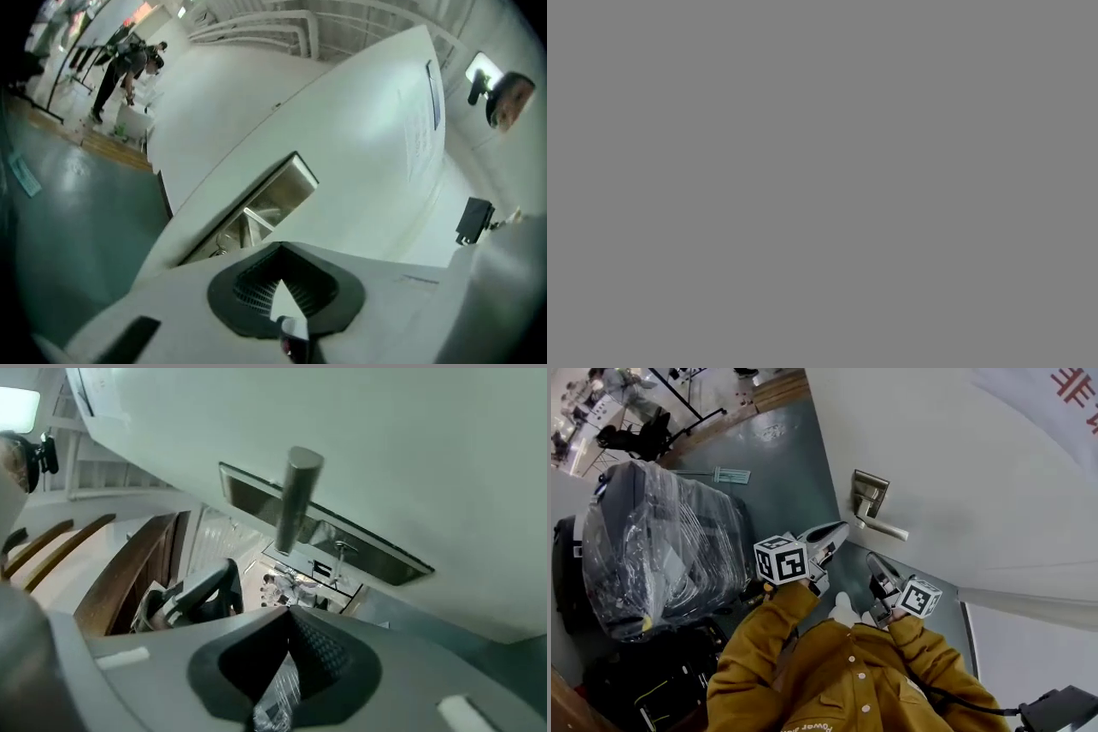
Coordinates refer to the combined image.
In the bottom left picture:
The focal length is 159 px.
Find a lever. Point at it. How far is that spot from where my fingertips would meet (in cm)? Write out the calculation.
Where the fingertips would meet: at (282, 606), depth ≈ 10.7 cm
Lever: at (296, 501), depth ≈ 10.8 cm
Ahead = object depth - fingertip depth = 10.8 - 10.7 = 0.1 cm
Right of the fingertips ≈ 1.0 cm
Down from the fingertips ≈ -7.4 cm
Total distance = √(ahead² + right² + down²) = √(0.1² + 1.0² + (-7.4)²) = 7.5 cm
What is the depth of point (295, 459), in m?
0.088
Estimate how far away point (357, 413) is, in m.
0.097
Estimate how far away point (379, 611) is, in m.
1.340
